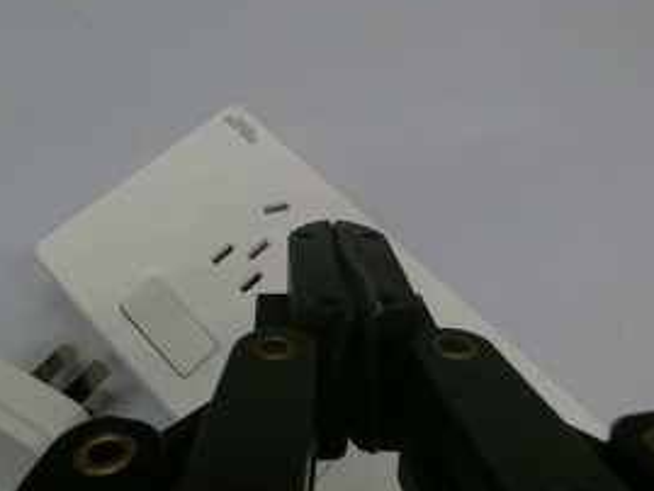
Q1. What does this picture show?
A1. A black gripper with closed jaws is held over a white wall-style socket plate, with part of a white plug visible at the lower left.

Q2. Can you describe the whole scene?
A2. A white socket plate with slots and a rectangular switch lies at an angle on a plain, pale grey surface. The gripper's black jaws are closed and cover part of the plate, and brass-coloured rings show at its joints. At the lower left, a white plug with metal prongs is partly in view.

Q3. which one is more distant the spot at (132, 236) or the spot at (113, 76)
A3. the spot at (113, 76)

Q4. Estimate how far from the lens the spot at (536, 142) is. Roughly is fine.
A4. approximately 22 cm

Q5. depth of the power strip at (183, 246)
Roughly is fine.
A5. approximately 16 cm

